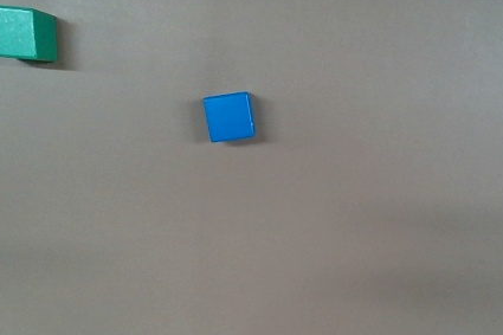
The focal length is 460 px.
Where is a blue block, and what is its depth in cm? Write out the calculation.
Position in the image: (227, 111)
Opposite edges: (207, 120), (252, 114)
Size in pixels = √((252 − 207)² + (120 − 114)²) = 45 px
True size ≈ 5.0 cm
Distance = focal length × true size ÷ size in pixels = 460 × 5.0 ÷ 45 = 51.1 cm
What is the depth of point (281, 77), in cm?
54.2
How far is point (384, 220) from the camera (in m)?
0.600
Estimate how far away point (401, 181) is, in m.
0.585
